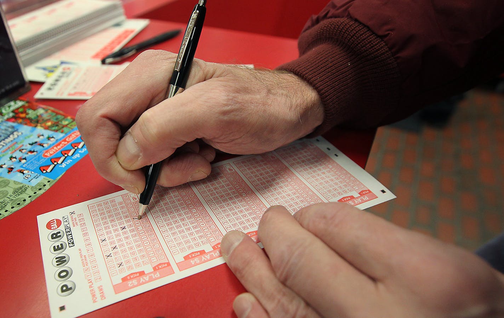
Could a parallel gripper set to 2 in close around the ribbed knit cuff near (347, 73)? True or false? false
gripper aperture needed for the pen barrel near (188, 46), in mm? 8
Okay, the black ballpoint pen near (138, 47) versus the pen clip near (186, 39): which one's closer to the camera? pen clip
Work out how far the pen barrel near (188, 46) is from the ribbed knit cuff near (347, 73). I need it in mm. 103
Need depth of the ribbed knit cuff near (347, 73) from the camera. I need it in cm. 24.4
